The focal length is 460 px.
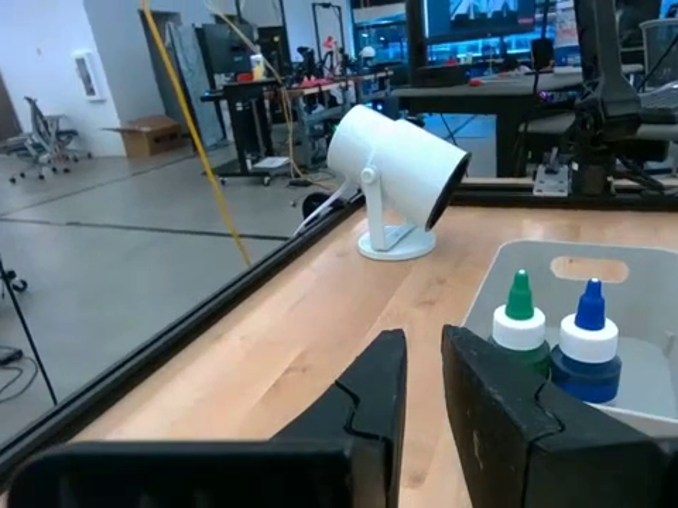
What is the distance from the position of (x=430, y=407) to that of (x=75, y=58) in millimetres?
5847

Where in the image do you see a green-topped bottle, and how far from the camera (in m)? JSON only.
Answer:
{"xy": [519, 318], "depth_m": 0.234}

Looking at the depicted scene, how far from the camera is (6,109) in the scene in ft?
17.293

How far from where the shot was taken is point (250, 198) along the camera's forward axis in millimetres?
3606

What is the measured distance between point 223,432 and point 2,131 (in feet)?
20.605

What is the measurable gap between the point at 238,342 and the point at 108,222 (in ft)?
11.606

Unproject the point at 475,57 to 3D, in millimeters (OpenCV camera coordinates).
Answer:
(377, -545, 1236)

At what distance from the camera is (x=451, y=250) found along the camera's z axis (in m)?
0.570

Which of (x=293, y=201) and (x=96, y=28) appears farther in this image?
(x=96, y=28)

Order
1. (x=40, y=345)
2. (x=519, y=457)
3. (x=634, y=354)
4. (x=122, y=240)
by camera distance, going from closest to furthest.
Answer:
(x=519, y=457) → (x=634, y=354) → (x=40, y=345) → (x=122, y=240)

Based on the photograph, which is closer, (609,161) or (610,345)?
(610,345)

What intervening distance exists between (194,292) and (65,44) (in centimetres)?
411.9

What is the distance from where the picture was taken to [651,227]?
557 mm

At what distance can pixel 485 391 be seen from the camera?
2.83 inches

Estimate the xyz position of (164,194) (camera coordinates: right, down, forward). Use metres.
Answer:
(-1.519, -0.526, 4.145)

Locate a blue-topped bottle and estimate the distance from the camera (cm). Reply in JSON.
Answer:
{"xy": [586, 339], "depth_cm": 21.6}

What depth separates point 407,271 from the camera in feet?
1.754

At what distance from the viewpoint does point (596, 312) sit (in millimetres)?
219

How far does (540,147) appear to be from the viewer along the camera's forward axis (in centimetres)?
100.9
